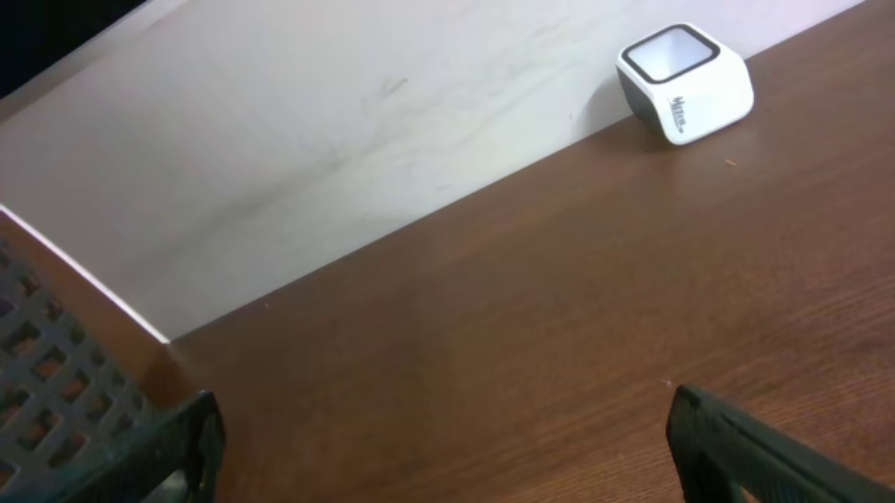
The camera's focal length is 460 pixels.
Need to know: does aligning with the grey basket at (x=73, y=403) require a leftward move of the jaws?
Options: No | Yes
Yes
How far must the jaws travel forward to reach the level of the grey basket at (x=73, y=403)?
Options: 7.3 centimeters | 33.7 centimeters | 15.7 centimeters | 3.4 centimeters
15.7 centimeters
